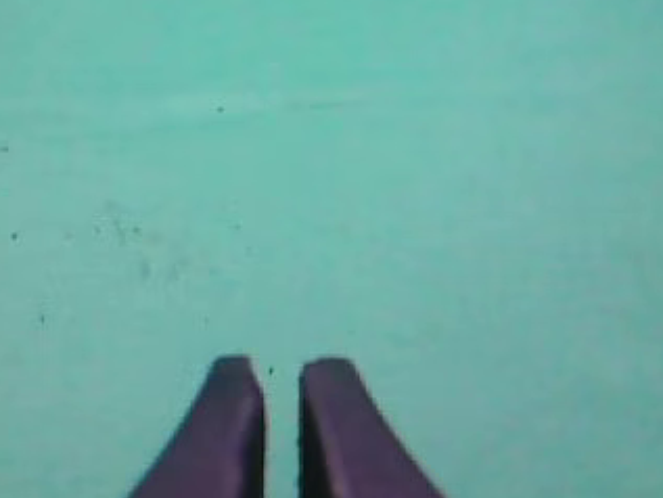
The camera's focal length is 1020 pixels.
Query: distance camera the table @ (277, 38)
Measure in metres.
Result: 0.43
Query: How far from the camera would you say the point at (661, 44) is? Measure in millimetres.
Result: 392
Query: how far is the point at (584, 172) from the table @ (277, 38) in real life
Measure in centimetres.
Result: 15
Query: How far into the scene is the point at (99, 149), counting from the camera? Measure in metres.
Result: 0.39
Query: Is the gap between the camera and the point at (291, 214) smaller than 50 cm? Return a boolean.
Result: True
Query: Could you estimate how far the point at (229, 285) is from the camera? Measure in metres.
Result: 0.33
